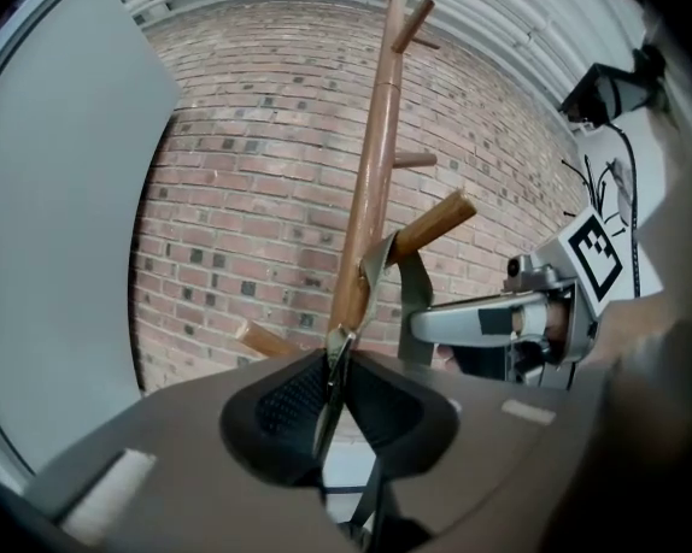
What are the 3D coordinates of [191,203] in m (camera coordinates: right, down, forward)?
(-0.461, -0.214, 0.409)

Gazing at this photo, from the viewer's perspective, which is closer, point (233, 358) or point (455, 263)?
point (233, 358)

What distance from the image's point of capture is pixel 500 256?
0.586 meters

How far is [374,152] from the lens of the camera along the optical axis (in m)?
0.145

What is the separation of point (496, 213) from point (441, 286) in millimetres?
376

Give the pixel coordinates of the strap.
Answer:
(375, 272)

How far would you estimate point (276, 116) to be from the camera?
413 mm

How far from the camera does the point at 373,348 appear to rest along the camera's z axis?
0.549m

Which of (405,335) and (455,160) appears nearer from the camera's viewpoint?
(405,335)

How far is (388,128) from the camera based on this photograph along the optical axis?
0.144 m

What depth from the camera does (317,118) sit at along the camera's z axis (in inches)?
17.07

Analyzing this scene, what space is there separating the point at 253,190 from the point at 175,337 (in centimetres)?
54.1

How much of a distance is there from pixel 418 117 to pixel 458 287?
607mm

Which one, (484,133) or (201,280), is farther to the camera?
(484,133)

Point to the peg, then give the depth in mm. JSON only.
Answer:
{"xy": [430, 227], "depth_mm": 111}

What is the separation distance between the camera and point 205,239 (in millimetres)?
431

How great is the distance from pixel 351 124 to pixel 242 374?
64.0cm

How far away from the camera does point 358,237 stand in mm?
146

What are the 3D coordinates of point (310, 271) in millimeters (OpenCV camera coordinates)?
(-97, -13, 489)
